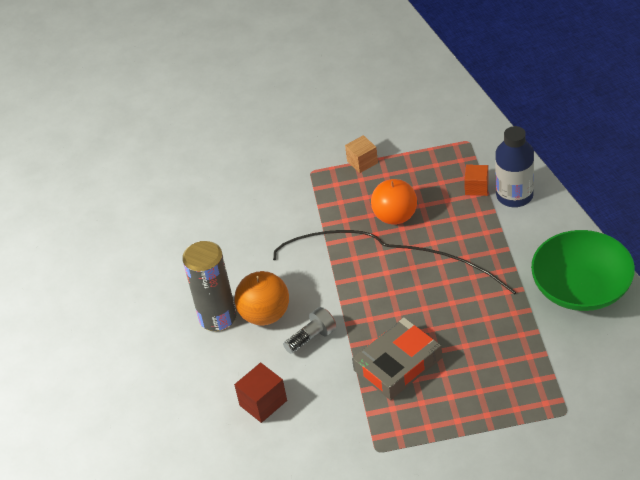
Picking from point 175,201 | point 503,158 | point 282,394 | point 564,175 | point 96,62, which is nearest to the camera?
point 282,394

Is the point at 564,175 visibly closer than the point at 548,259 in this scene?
No

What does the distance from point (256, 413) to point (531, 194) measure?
0.529 m

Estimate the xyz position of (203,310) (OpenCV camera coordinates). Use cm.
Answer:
(-15.7, 9.5, 182.5)

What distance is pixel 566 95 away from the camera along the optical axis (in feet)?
10.541

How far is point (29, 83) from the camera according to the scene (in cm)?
226.5

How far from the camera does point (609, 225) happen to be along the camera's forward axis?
2921mm

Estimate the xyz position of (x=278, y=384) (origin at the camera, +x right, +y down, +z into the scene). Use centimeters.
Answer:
(-5.3, 18.5, 173.2)

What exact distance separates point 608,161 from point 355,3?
0.967 metres

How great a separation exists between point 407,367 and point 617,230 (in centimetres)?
128.8

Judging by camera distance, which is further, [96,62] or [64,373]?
[96,62]

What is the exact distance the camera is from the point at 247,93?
218.9 centimetres

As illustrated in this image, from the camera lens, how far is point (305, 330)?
1.808 meters

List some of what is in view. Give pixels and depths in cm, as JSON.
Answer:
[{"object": "block", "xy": [260, 392], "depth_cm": 172.3}]

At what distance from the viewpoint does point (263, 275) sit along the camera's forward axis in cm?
183.0

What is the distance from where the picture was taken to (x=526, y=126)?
3.155 metres

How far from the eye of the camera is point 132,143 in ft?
7.011

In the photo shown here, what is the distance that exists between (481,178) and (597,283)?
9.33 inches
